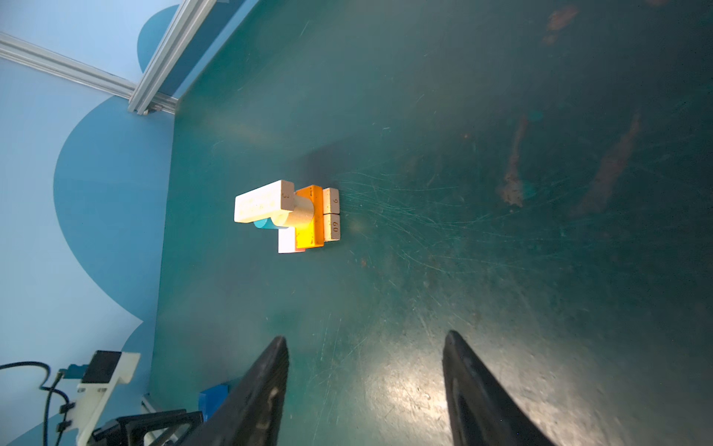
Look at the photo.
(1) Depth reading at the tan cylinder at x=299, y=212? In centimetres, please. Digits only.
Solution: 23.1
(2) Depth reading at point x=449, y=407? In centimetres, please. Digits only.
Solution: 9.0
(3) Depth reading at point x=319, y=174? In centimetres, please. Digits only.
Solution: 28.9
